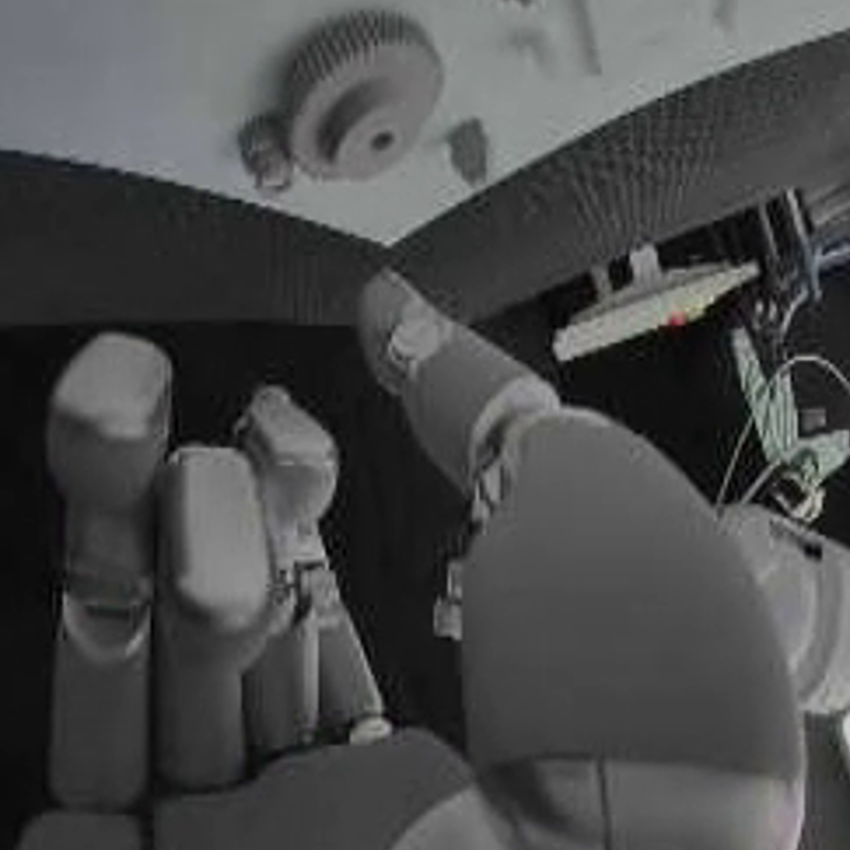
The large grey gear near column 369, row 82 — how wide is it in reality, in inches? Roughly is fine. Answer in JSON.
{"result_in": 2}

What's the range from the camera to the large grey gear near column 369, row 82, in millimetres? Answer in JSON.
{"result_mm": 136}

